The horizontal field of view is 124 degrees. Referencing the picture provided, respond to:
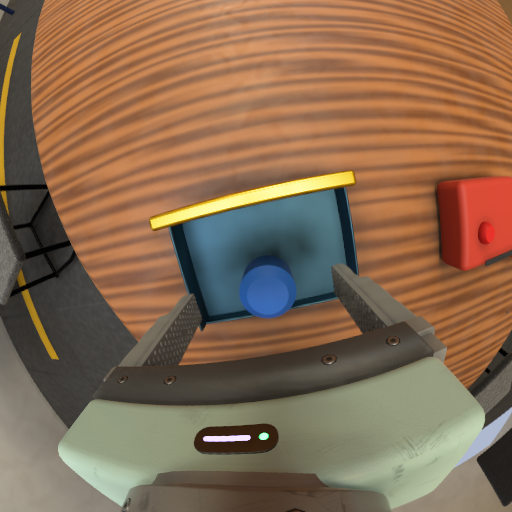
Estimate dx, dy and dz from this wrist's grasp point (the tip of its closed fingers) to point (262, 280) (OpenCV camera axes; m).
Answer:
(0.000, -0.008, 0.033)

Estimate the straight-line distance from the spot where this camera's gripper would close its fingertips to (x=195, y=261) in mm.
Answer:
116

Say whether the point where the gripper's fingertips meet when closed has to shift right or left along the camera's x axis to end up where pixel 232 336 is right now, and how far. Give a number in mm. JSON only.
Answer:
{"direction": "left", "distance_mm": 37}

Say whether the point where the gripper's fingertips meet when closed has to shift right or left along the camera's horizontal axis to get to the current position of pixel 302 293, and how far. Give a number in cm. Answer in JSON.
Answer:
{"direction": "right", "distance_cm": 4.8}

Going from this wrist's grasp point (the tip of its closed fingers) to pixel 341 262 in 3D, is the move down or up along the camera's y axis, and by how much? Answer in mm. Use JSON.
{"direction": "up", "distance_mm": 23}

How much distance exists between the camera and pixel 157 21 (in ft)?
0.64

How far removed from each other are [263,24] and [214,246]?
0.974 ft

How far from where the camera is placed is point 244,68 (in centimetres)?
21.6

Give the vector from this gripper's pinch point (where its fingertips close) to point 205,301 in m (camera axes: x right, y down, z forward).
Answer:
(-0.067, 0.025, 0.095)

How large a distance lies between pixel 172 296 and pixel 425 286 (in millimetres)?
339

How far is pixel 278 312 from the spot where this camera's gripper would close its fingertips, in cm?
5.0

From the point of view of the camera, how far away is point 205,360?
0.998 ft

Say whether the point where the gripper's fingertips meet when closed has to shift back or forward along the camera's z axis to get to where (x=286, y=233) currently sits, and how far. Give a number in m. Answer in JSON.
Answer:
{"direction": "forward", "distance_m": 0.072}

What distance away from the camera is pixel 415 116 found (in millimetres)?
216

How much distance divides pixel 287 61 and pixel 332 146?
12.1 cm

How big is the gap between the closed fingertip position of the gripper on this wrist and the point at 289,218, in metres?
0.10

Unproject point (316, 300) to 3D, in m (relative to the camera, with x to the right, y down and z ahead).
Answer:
(0.068, 0.050, 0.258)

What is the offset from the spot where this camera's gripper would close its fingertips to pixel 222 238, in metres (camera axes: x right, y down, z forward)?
(-0.043, -0.050, 0.077)

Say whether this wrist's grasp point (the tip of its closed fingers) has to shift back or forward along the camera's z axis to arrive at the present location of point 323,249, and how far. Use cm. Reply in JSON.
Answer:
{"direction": "forward", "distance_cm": 7.4}

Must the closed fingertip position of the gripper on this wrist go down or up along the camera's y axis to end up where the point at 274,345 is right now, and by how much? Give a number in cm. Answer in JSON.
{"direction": "down", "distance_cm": 8.6}
